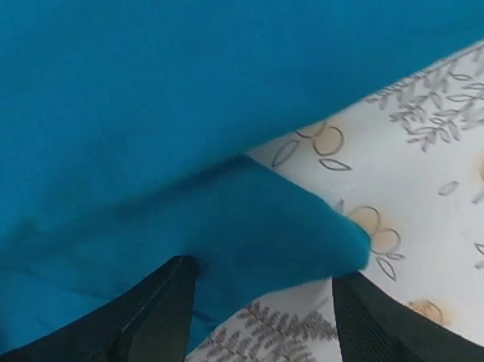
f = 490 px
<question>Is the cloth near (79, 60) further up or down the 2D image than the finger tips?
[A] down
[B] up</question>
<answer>[B]</answer>
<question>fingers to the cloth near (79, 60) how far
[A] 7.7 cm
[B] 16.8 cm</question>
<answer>[A]</answer>
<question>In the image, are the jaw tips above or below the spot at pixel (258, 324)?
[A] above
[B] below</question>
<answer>[A]</answer>
